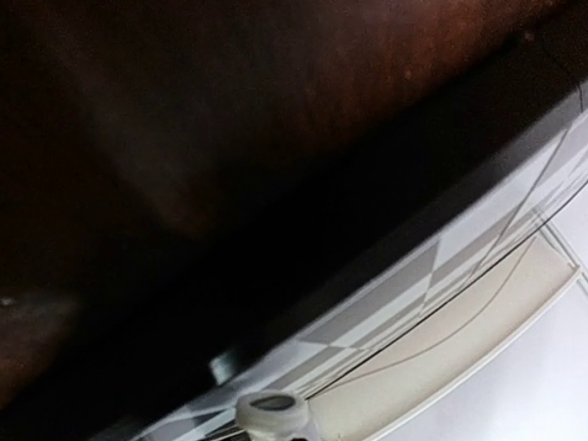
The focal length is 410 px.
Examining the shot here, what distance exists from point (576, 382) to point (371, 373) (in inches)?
26.80

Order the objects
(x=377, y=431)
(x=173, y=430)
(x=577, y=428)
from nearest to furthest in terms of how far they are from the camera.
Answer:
(x=173, y=430), (x=377, y=431), (x=577, y=428)

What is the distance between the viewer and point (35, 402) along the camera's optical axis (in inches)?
2.58

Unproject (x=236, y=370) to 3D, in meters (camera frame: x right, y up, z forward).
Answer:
(-0.010, -0.026, 0.067)

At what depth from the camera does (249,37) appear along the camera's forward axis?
37mm

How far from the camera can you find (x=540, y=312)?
33.6 cm

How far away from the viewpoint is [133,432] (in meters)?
0.068

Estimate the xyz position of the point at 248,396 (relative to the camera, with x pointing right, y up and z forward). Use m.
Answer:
(-0.010, -0.040, 0.088)

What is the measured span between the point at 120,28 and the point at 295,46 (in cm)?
1.9

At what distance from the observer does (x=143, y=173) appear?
0.043 m

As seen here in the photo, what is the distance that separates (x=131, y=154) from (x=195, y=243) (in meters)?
0.023

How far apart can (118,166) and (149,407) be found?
4.4 cm

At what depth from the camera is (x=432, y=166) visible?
6.0cm

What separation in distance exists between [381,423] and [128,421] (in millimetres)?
319

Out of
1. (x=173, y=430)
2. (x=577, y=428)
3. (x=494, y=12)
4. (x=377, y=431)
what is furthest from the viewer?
(x=577, y=428)

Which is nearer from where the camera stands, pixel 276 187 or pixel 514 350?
pixel 276 187

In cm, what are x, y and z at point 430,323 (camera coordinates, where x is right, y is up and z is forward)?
(12.8, -9.4, 36.4)

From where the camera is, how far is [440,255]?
0.089 meters

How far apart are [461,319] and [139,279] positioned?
1.173ft

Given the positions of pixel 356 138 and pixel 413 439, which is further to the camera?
pixel 413 439

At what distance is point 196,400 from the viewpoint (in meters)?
0.071

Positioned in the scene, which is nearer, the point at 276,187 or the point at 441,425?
the point at 276,187

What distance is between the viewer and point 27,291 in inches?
1.78
